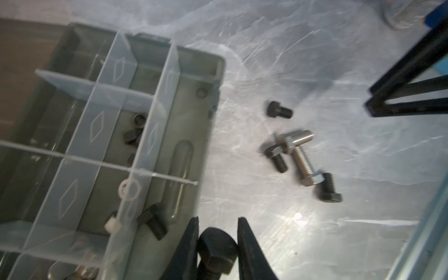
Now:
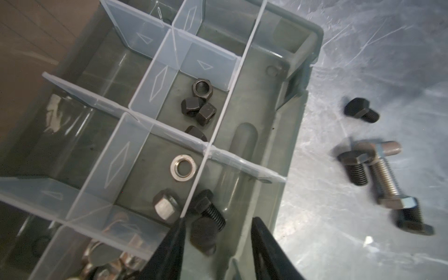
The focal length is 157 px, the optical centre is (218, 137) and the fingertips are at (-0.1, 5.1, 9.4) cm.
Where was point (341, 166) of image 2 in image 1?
[268, 159]
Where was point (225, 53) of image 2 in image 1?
[142, 95]
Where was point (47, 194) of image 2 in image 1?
[12, 233]
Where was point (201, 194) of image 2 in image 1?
[148, 208]
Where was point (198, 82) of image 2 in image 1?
[136, 116]
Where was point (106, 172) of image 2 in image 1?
[57, 206]
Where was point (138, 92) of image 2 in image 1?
[73, 140]
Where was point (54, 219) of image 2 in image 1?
[14, 250]
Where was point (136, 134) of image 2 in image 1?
[83, 171]
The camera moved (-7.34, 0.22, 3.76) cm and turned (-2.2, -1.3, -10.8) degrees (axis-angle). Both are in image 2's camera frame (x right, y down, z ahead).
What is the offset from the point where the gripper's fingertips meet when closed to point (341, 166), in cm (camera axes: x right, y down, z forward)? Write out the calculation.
Same point in image 1: (268, 159)
Lens distortion: small
With the camera's turn undone = (268, 159) rotated by (2.2, 1.3, 10.8) degrees = (267, 162)
Disparity in x = 267 - 341 = -74 px
Pixels from centre = 267 - 218 = 49 px
Depth = (focal length × move right - pixels from centre × move ahead) / disparity = (157 × (-7.34) - 49 × 3.76) / (-74) = (-1152.38 - 184.24) / (-74) = -1336.62 / (-74) = 18.1 cm
Right of the camera = (x - centre x) × depth / focal length = (341 - 218) × 18.1 / 157 = 14.2 cm
Down from the camera = (y - centre y) × depth / focal length = (166 - 137) × 18.1 / 157 = 3.3 cm
Offset = (right, down, depth) - fingertips = (14.2, 3.3, 18.1) - (-0.1, 5.1, 9.4) = (14.3, -1.8, 8.7) cm
Would closing now pinch that exact spot? no
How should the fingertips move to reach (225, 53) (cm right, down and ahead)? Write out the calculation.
Same point in image 1: (142, 95)
Lens distortion: small
With the camera's turn undone = (142, 95) rotated by (2.2, 1.3, 10.8) degrees = (155, 76)
Disparity in x = 155 - 225 = -70 px
Pixels from centre = 155 - 218 = -63 px
Depth = (focal length × move right - pixels from centre × move ahead) / disparity = (157 × (-7.34) - (-63) × 3.76) / (-70) = (-1152.38 - (-236.88)) / (-70) = -915.5 / (-70) = 13.1 cm
Right of the camera ≈ 0.6 cm
Down from the camera ≈ -6.5 cm
Offset = (right, down, depth) - fingertips = (0.6, -6.5, 13.1) - (-0.1, 5.1, 9.4) = (0.7, -11.6, 3.7) cm
Would closing now pinch that exact spot? no
